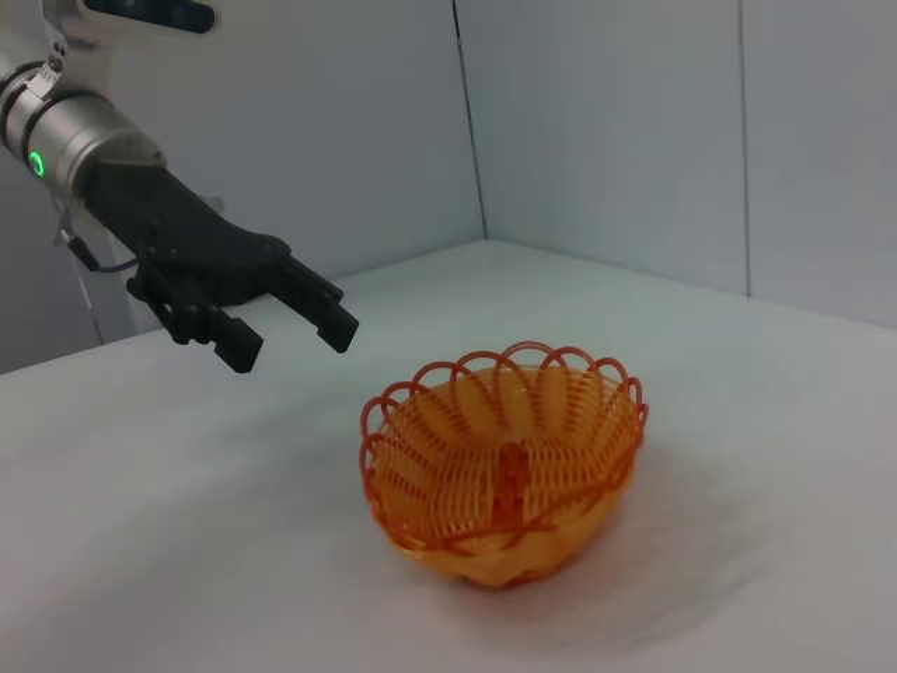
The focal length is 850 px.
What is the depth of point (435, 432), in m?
0.415
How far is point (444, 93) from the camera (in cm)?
91.0
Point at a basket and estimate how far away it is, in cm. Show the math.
Location: (496, 466)
Opposite edges: (369, 500), (642, 432)
Size in the image = √((642 - 369)² + (500 - 432)²) = 281 px
Actual size ≈ 12.3 cm
Depth = focal length · actual size / size in the image = 850 · 12.3 / 281 = 37.2 cm
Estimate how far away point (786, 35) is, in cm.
53.7
